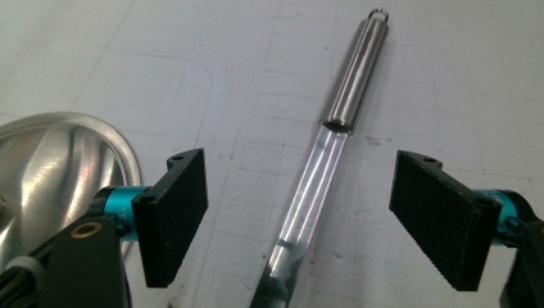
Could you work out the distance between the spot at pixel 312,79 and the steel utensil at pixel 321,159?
The distance is about 6.3 centimeters.
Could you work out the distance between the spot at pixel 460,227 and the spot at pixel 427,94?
The distance is about 14.3 centimeters.
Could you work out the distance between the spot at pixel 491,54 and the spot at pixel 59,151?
The distance is about 30.1 centimeters.
